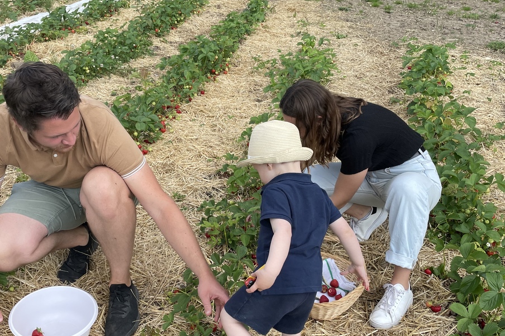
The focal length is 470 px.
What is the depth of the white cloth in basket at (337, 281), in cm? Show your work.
Endpoints: (329, 257), (329, 302)
Real size ≈ 26.8 cm
Apparent size = 302 − 257 = 45 px
Distance from the camera = focal length × real size / apparent size = 470 × 26.8 / 45 = 279.9 cm
